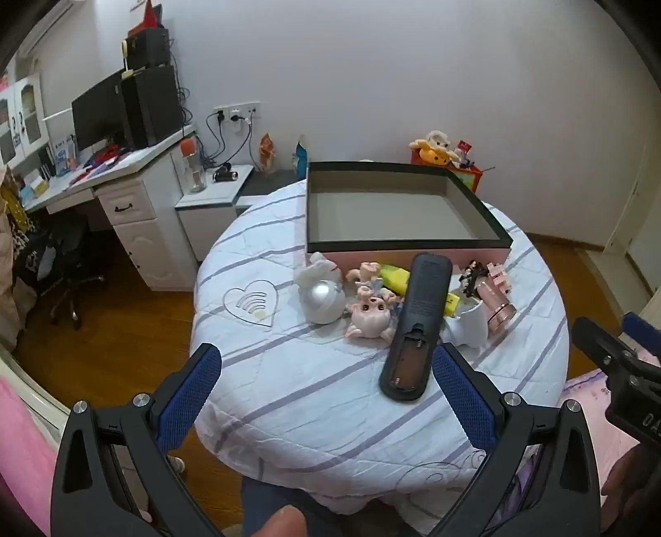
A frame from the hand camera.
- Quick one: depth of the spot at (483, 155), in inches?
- 44.4 inches
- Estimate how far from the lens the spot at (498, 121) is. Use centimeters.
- 96.6 centimeters
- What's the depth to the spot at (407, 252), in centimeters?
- 28.2 centimeters
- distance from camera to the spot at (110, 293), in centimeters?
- 122.8 centimeters
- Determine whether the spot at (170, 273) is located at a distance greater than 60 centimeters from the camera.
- yes
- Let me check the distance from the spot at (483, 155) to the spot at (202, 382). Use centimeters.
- 157.1 centimeters
